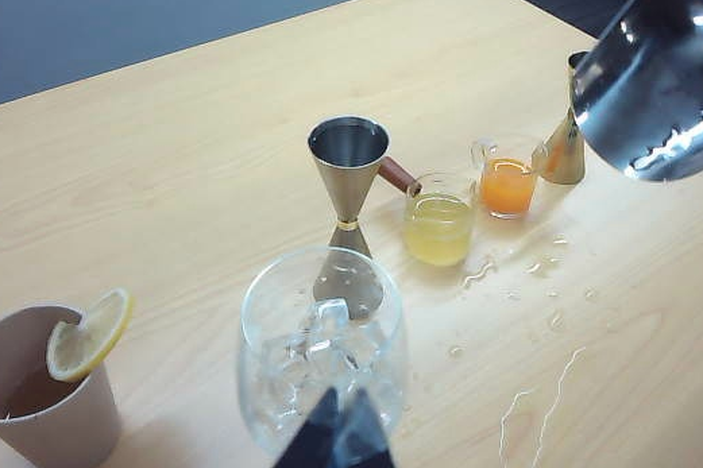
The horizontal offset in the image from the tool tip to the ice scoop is 0.15 meters right.
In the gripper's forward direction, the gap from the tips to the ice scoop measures 0.22 meters.
